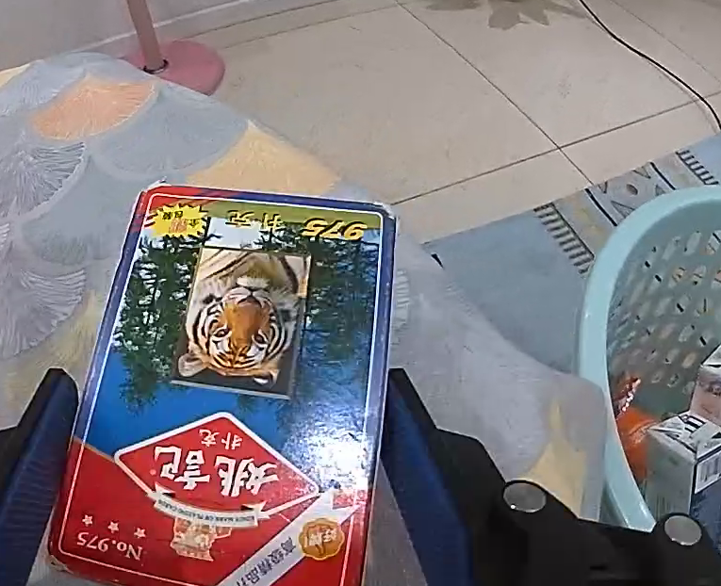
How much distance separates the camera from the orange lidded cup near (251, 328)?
I don't see any orange lidded cup in this image.
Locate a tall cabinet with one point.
I don't see the tall cabinet anywhere in the frame.
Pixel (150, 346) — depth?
around 4.2 inches
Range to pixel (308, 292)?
around 4.4 inches
